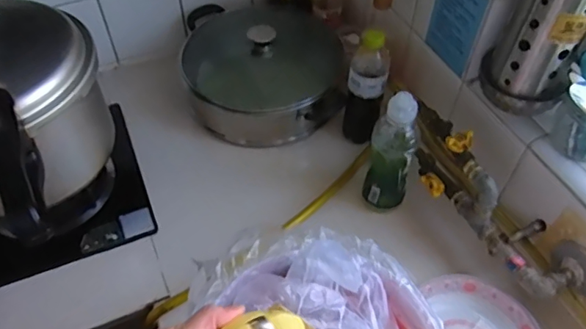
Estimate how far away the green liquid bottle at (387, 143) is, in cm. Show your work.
Endpoints: (407, 91), (377, 208)
Actual size ≈ 18.6 cm
Size in the image = √((407 - 377)² + (208 - 91)²) = 121 px
Focal length ≈ 500 px
Distance from the camera = focal length × actual size / size in the image = 500 × 18.6 / 121 = 76.9 cm
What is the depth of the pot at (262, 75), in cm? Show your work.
Endpoints: (181, 71), (344, 71)
Actual size ≈ 32.1 cm
Size in the image = 344 - 181 = 163 px
Distance from the camera = focal length × actual size / size in the image = 500 × 32.1 / 163 = 98.5 cm
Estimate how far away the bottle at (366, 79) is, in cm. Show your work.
Endpoints: (378, 30), (352, 142)
Actual size ≈ 20.2 cm
Size in the image = √((378 - 352)² + (142 - 30)²) = 115 px
Distance from the camera = focal length × actual size / size in the image = 500 × 20.2 / 115 = 87.8 cm
